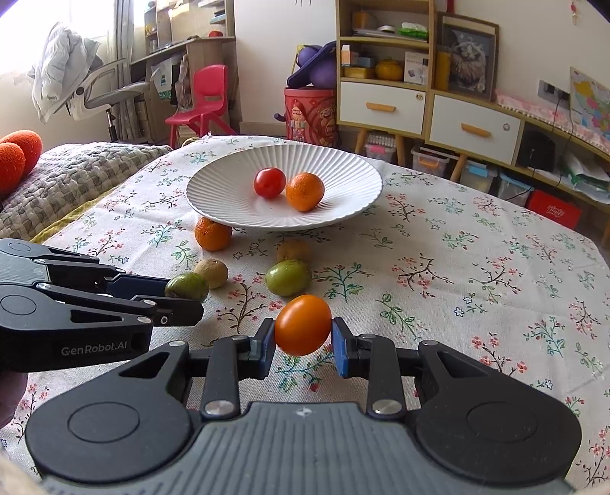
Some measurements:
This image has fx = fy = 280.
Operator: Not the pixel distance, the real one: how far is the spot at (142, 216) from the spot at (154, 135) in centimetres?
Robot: 190.7 cm
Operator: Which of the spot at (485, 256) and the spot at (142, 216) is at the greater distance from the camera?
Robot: the spot at (142, 216)
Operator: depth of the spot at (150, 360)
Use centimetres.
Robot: 7.5 cm
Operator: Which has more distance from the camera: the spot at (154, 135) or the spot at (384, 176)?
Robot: the spot at (154, 135)
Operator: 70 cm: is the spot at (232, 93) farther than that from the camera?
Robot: yes
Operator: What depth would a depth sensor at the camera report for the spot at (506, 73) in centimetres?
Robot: 80.2 cm
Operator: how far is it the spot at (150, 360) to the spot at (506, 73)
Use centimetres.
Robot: 146.9 cm
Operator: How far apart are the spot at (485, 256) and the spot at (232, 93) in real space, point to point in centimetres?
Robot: 182.4 cm
